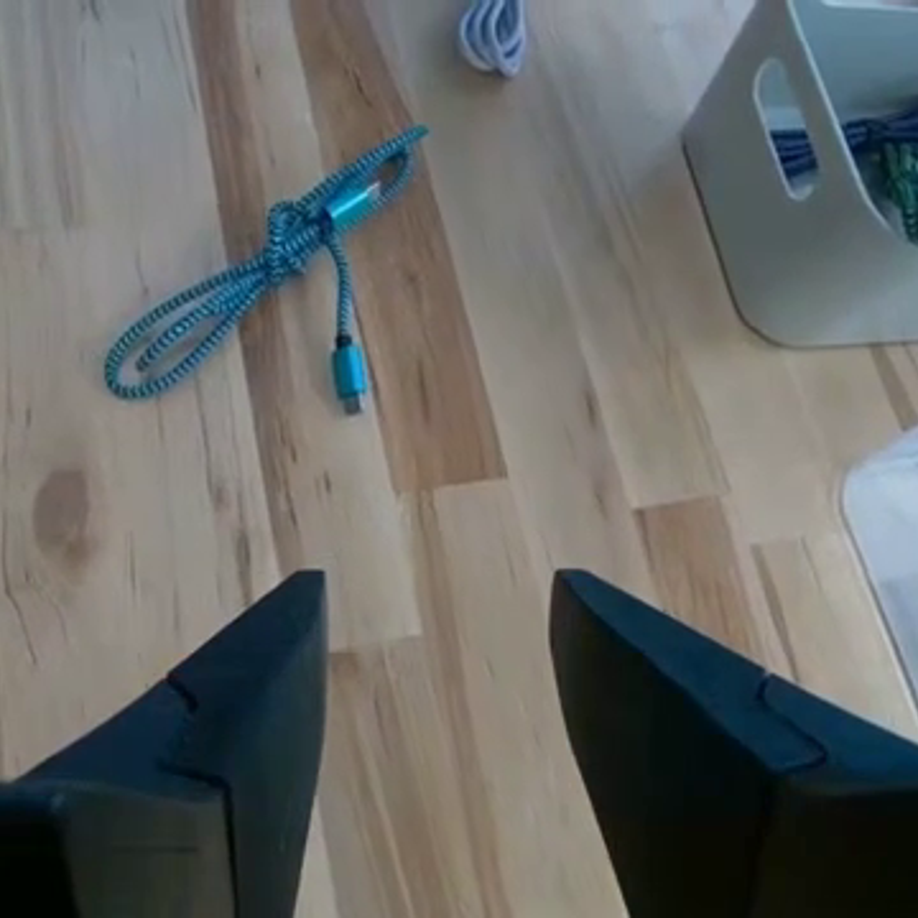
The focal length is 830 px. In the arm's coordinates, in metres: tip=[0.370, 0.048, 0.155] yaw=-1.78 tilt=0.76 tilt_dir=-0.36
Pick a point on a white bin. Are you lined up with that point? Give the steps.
White bin: pixel (909, 54)
Going straight down, the gripper lands at: (335, 713)
Gap right in the image ~ 0.249 m
Gap up in the image ~ 0.282 m
Image right, in the arm's axes = (cos(yaw), sin(yaw)) = (cos(-1.78), sin(-1.78)) = (-0.208, -0.978)
Image up, in the arm's axes = (-sin(yaw), cos(yaw)) = (0.978, -0.208)
Move = gap right * image right + gap up * image up = 0.249 * (-0.208, -0.978) + 0.282 * (0.978, -0.208) = (0.224, -0.302) m
Target = tip + move = (0.370, 0.048) + (0.224, -0.302) = (0.594, -0.254) m
Distance to move = sqrt(0.224**2 + (-0.302)**2) = 0.376 m
Lined up (within 0.02 m)? 0.376 >= 0.02, so no
